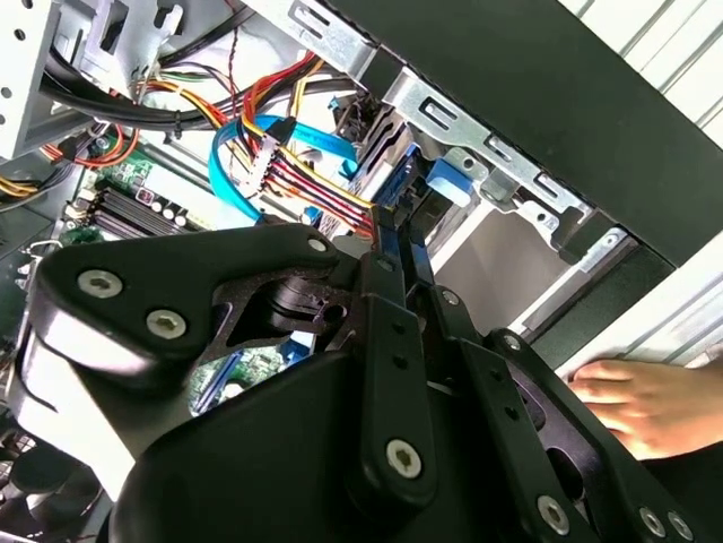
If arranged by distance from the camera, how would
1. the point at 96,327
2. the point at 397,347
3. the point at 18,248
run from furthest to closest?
the point at 18,248 > the point at 397,347 > the point at 96,327

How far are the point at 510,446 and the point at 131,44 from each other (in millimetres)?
258

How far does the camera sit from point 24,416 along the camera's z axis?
7.9cm

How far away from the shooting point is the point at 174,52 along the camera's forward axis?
0.282 m

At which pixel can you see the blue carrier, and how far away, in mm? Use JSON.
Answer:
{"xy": [446, 182], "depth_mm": 157}

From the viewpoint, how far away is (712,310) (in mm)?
379

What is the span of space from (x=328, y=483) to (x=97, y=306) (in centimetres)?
4.3

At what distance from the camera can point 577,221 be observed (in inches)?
6.30

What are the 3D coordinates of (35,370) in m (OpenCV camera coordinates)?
(-0.053, 0.016, 0.072)

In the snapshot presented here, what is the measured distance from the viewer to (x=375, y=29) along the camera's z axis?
12.4 cm

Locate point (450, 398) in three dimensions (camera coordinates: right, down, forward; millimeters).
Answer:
(19, 27, 92)

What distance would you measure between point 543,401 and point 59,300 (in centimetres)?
10.0

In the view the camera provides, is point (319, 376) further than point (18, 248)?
No

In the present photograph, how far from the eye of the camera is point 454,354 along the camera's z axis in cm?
10.3

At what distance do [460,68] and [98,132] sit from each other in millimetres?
251

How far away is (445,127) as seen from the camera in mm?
142

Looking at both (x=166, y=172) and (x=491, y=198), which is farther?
(x=166, y=172)

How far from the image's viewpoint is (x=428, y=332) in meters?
0.116
